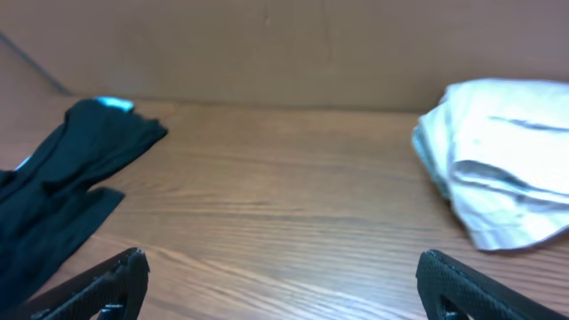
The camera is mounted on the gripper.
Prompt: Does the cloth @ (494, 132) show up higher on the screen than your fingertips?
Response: yes

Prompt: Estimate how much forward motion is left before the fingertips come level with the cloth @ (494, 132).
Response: 30.6 centimetres

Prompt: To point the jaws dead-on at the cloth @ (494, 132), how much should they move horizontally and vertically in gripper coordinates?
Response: right 29.3 centimetres / down 6.1 centimetres

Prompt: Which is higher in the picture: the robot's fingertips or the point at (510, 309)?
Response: the robot's fingertips

